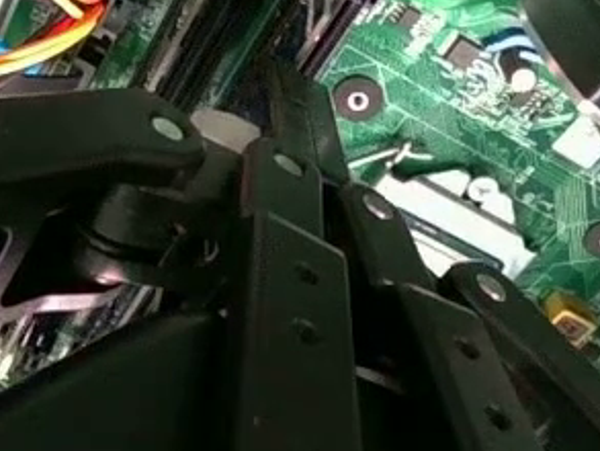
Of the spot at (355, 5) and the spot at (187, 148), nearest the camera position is the spot at (187, 148).
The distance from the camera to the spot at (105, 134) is 0.107 m.
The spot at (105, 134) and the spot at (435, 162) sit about 0.111 m from each other.
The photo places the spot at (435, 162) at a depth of 0.201 m.
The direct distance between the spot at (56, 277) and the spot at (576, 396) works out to 0.071 m.
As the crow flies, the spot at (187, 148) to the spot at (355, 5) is 0.070 m.
